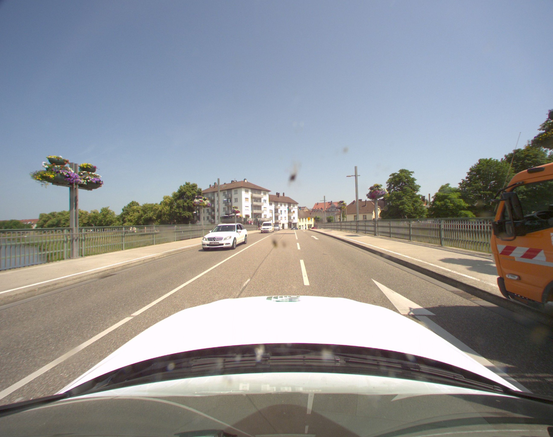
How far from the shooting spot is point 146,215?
258 ft

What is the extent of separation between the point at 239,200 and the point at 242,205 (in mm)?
2098

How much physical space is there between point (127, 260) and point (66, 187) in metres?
4.04

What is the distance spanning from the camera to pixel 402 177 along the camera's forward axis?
4241 cm

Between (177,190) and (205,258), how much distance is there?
241ft

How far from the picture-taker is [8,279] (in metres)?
5.72

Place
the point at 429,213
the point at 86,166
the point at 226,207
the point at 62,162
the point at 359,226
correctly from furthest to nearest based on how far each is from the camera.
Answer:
the point at 226,207 → the point at 429,213 → the point at 359,226 → the point at 86,166 → the point at 62,162

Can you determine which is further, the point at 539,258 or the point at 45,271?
the point at 45,271

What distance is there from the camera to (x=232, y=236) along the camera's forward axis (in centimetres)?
1168

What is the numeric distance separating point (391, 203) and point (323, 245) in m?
37.0

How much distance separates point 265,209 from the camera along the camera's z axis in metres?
79.3

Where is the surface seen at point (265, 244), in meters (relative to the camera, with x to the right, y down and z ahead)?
(-0.98, 1.71, 13.37)

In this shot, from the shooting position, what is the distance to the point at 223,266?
273 inches

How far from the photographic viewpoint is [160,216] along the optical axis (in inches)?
2949

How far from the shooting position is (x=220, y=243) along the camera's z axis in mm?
11351

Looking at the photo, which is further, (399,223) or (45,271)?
(399,223)

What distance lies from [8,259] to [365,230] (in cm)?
2114

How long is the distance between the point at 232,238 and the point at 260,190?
66.7 m

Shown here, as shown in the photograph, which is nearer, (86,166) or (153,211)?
(86,166)

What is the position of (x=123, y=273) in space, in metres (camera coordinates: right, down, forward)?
(-5.08, 1.78, 6.69)

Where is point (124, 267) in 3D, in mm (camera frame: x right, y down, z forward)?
(-5465, 1715, 7233)

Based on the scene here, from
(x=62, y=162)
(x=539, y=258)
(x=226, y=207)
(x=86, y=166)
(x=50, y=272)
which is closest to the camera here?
(x=539, y=258)

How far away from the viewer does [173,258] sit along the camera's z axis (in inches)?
358
